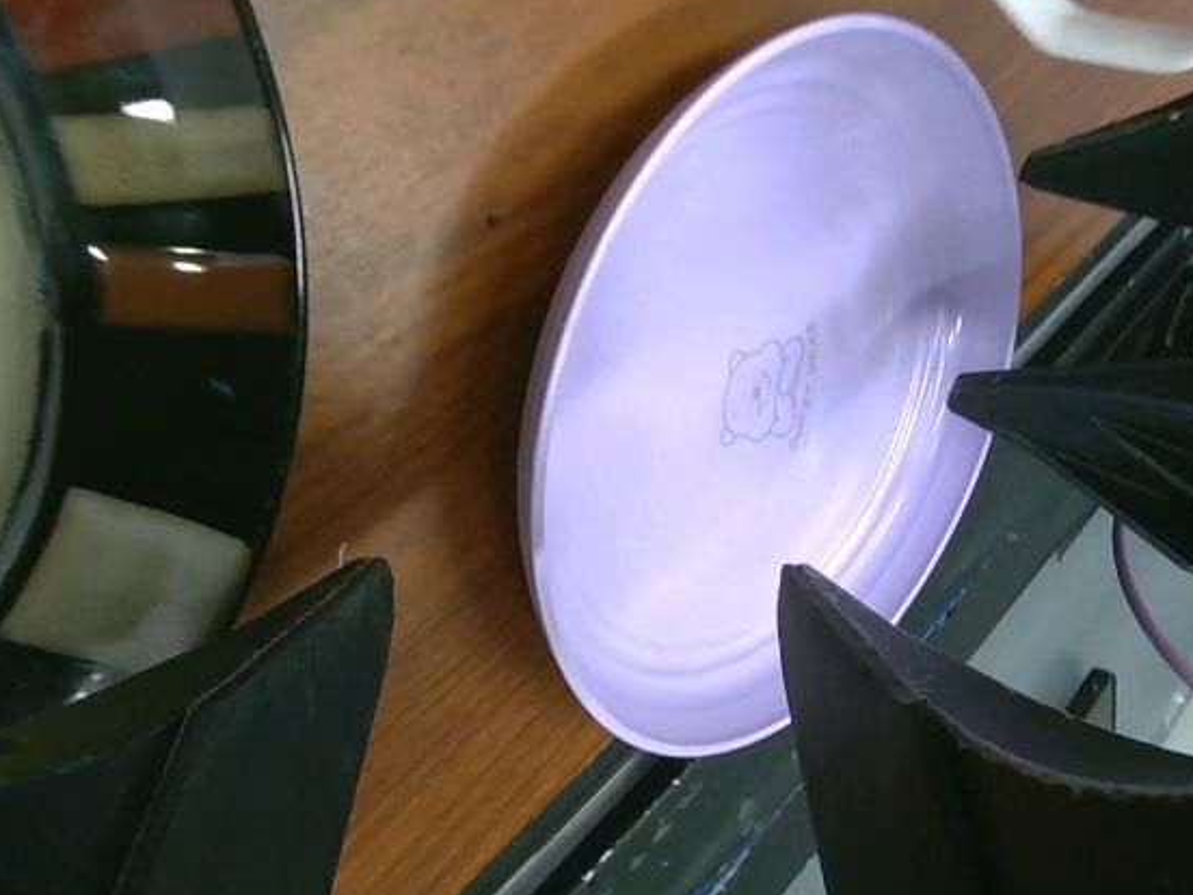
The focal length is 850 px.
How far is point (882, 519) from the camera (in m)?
0.296
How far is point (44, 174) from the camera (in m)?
0.110
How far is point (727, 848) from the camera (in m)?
0.307
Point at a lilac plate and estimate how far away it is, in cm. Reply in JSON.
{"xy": [796, 266], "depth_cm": 23.7}
